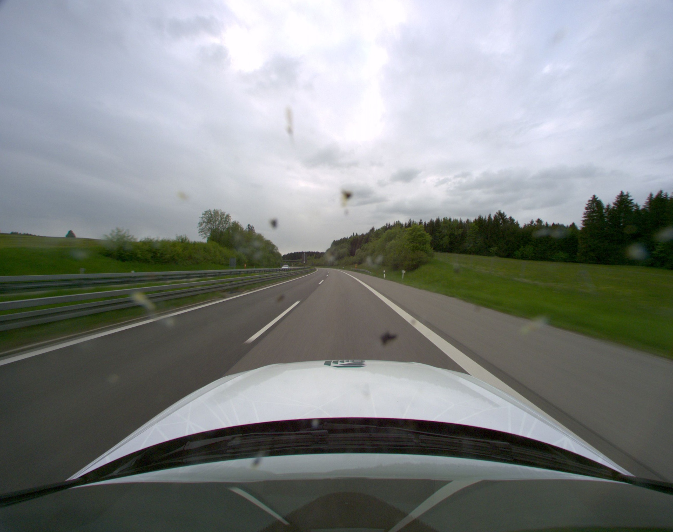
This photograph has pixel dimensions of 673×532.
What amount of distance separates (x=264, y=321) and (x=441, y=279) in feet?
62.0

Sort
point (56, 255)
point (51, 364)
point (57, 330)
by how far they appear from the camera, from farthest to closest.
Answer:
1. point (56, 255)
2. point (57, 330)
3. point (51, 364)

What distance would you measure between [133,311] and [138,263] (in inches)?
1597

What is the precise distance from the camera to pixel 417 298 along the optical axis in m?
11.6

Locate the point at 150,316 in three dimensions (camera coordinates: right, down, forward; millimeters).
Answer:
(-6203, 1652, 8193)

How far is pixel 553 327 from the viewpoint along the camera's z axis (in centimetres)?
598

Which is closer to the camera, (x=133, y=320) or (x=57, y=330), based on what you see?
(x=57, y=330)

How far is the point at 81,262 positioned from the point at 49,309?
119 ft

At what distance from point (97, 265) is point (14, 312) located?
36.0m

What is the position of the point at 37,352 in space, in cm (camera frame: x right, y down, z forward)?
(-581, 166, 482)

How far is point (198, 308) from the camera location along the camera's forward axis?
997cm

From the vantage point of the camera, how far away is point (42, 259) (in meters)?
27.3

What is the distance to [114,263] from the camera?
35.2m

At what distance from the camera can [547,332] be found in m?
5.43

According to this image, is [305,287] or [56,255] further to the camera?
[56,255]

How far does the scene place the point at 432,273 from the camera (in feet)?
89.4

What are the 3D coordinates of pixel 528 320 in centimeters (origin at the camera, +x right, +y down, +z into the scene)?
(490, 144, 658)

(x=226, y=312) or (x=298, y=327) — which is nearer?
(x=298, y=327)

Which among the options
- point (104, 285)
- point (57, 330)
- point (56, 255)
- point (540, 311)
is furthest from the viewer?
point (56, 255)

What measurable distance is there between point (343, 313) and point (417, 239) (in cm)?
3138

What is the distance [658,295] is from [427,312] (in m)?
23.9

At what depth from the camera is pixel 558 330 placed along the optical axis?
559 centimetres

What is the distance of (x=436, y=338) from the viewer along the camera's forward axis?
16.9 ft
